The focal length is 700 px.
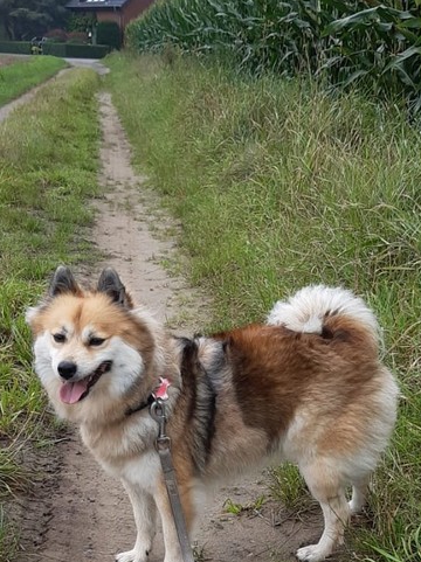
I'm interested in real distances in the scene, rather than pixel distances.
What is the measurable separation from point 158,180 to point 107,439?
7.20 metres

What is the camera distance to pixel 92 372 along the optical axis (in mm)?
2814

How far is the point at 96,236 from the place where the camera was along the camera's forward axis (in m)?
7.51

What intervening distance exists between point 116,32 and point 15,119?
4896 cm

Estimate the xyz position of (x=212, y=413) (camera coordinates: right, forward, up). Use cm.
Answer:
(1, 309, -58)

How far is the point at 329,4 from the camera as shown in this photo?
7051 millimetres

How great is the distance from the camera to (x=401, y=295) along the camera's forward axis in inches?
156

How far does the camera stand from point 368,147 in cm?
567

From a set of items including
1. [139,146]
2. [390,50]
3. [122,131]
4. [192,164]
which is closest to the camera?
[390,50]

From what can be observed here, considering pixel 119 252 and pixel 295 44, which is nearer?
pixel 119 252

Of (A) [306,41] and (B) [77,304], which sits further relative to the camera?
(A) [306,41]

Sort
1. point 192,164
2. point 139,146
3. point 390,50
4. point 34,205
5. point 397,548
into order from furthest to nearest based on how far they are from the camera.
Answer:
point 139,146 > point 192,164 > point 34,205 > point 390,50 > point 397,548

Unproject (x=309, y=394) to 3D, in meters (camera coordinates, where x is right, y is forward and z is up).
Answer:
(0.42, 3.01, -0.49)

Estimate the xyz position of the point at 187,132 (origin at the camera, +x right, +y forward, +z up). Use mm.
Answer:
(-348, 10662, 2263)

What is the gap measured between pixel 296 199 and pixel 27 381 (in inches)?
113

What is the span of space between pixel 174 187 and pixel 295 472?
605 cm

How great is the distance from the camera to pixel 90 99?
21152mm

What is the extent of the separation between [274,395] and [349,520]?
0.66 m

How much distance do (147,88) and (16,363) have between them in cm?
1389

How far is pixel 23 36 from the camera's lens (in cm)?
7526

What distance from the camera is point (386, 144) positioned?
5628 mm

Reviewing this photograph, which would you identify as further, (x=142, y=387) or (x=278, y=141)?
(x=278, y=141)

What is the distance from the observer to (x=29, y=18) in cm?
7315
